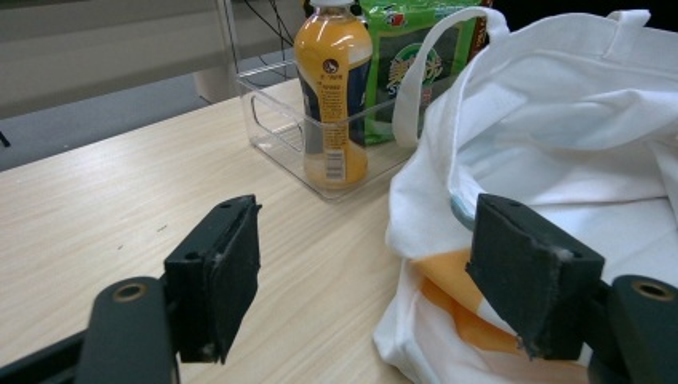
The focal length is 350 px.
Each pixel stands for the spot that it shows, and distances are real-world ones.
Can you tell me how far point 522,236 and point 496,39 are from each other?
0.530ft

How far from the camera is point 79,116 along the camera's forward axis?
1.797 metres

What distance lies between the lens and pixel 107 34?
1217mm

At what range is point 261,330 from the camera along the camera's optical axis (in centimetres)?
21.7

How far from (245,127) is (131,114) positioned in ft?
5.668

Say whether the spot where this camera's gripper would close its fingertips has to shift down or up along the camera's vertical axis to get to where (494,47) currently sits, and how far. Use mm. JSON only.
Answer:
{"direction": "up", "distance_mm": 92}

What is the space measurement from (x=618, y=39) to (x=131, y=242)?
0.424m

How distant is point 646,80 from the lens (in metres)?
0.294

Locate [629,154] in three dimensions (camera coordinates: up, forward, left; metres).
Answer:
(0.034, 0.307, -0.259)

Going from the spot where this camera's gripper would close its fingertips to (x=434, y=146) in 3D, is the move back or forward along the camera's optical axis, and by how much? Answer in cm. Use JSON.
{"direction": "forward", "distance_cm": 7.3}

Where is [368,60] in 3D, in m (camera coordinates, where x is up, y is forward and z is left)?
(0.099, 0.259, -0.022)

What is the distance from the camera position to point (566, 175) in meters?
0.308

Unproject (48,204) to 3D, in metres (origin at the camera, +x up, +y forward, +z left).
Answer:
(-0.010, 0.314, 0.265)

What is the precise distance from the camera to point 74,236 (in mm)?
282

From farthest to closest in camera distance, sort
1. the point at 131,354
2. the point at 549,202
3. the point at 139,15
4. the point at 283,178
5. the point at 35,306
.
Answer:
the point at 139,15, the point at 283,178, the point at 549,202, the point at 35,306, the point at 131,354

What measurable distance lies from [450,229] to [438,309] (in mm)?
56

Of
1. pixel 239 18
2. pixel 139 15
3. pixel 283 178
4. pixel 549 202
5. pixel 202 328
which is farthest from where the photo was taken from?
pixel 239 18

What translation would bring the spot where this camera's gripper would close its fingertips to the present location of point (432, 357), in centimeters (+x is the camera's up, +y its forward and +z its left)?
(-8.6, 8.3, -4.4)

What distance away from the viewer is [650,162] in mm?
302

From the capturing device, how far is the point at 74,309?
229 millimetres

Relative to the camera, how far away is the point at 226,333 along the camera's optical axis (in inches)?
2.97

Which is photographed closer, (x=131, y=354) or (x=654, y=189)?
(x=131, y=354)

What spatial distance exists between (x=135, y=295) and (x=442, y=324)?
0.594 ft

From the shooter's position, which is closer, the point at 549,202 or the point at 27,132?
the point at 549,202

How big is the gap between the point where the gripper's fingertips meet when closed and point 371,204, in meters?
0.199

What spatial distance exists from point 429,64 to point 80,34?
1334 mm

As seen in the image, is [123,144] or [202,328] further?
[123,144]
